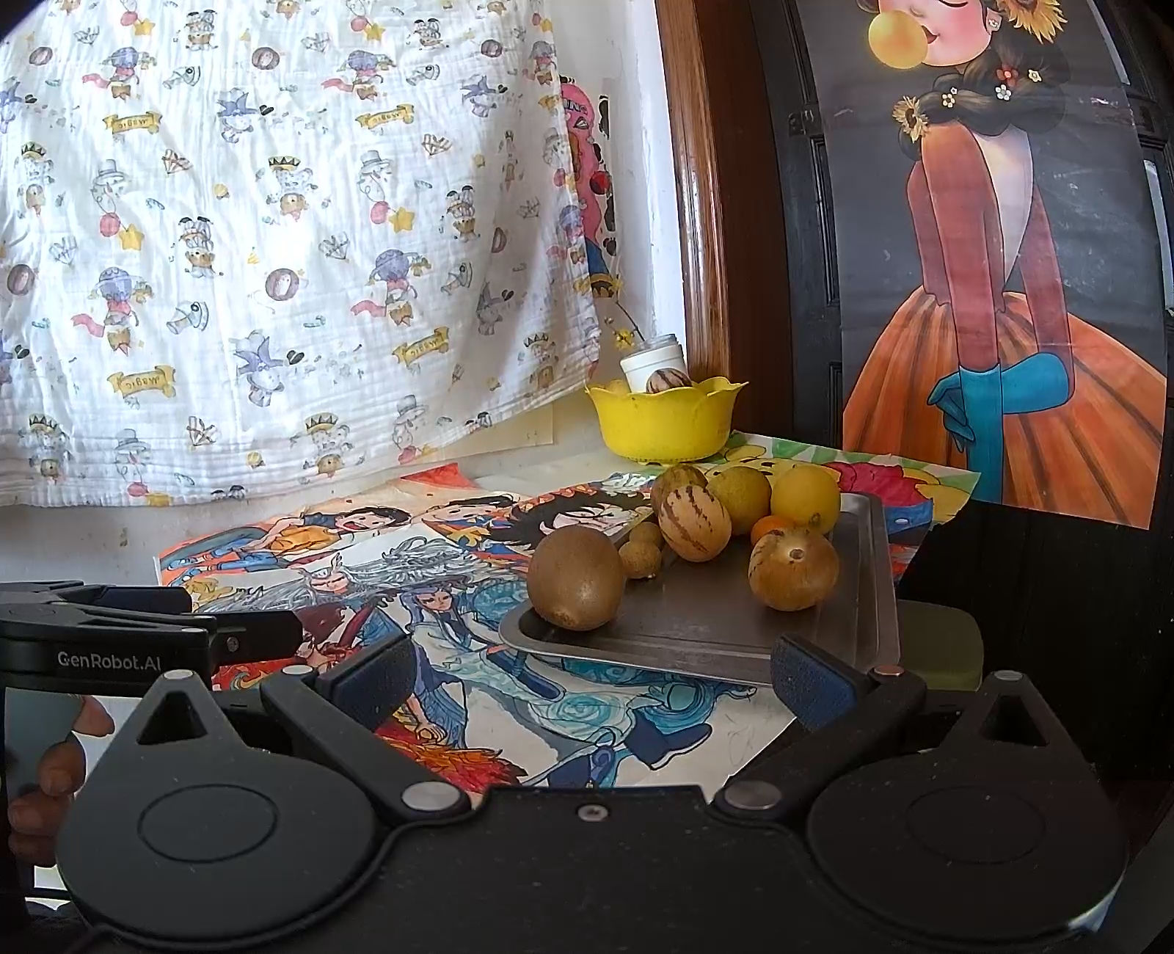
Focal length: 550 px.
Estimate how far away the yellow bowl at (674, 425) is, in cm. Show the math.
Actual size: about 16.6 cm
Opposite edges: (600, 427), (731, 417)
Apparent size = sqrt((731 - 600)^2 + (427 - 417)^2) = 131 px
Depth = focal length * actual size / apparent size = 550 * 16.6 / 131 = 69.7 cm
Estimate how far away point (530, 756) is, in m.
0.197
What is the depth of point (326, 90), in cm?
42.2
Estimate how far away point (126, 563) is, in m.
0.400
